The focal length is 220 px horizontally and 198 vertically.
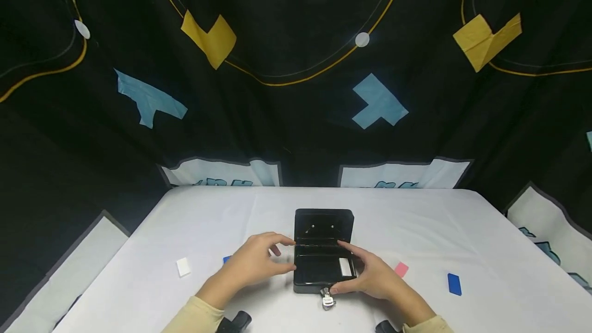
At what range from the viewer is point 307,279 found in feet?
1.510

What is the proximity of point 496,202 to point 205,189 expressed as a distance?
885 mm

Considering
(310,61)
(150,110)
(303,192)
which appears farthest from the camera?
(303,192)

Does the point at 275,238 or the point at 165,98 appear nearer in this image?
the point at 275,238

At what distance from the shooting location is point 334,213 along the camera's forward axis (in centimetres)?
49.4

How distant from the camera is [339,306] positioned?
421 millimetres

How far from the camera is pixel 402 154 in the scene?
643 mm

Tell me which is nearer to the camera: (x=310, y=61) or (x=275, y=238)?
(x=275, y=238)

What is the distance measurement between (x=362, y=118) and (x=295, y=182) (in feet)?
1.013

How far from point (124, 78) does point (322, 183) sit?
1.844ft

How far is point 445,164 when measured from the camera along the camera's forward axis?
2.240ft

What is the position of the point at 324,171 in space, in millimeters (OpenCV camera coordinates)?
(69, 20, 688)

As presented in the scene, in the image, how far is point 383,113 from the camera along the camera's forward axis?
1.800 feet

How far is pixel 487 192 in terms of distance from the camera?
0.682m

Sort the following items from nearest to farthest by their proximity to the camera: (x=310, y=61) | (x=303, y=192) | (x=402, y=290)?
(x=402, y=290)
(x=310, y=61)
(x=303, y=192)

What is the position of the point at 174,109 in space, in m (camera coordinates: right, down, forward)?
(-0.304, -0.150, 0.536)

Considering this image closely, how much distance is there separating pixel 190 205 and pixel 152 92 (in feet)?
1.118

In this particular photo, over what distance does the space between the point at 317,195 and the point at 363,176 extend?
0.522 feet

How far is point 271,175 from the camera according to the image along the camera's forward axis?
710 mm

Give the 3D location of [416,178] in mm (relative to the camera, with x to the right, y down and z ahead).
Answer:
(366, 45, 718)

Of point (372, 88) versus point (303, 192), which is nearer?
point (372, 88)

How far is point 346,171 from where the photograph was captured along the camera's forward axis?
27.30 inches

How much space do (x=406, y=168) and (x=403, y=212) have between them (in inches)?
5.88
